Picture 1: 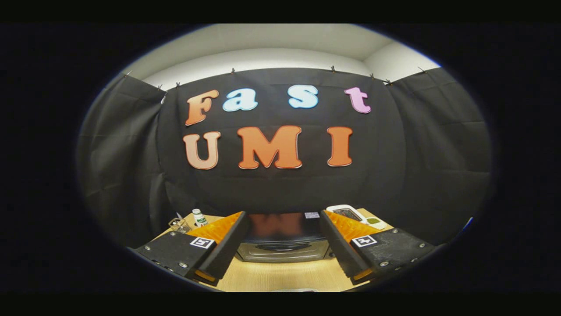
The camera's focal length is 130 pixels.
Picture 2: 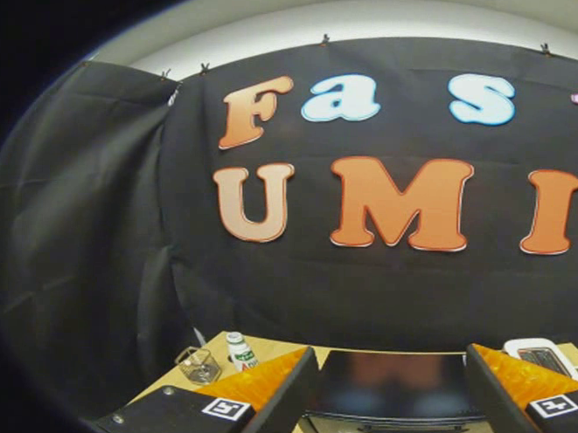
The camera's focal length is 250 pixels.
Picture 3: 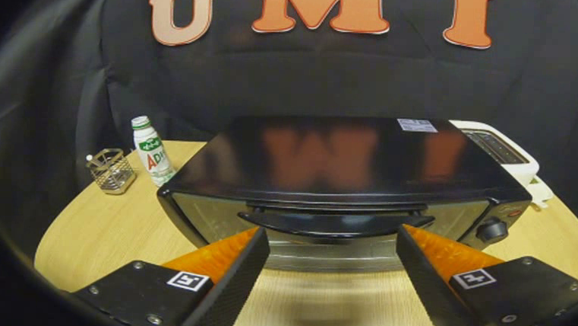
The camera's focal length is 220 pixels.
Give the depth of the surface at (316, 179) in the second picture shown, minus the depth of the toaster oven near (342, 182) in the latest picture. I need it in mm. 632 millimeters.
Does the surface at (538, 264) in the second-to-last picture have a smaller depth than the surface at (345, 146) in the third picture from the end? Yes.
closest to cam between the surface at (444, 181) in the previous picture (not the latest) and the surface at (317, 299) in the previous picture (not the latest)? The surface at (444, 181) in the previous picture (not the latest).
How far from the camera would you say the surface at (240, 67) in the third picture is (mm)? 683 millimeters.
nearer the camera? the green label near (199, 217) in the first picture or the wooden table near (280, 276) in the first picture The wooden table.
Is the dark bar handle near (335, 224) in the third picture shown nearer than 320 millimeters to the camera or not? Yes.
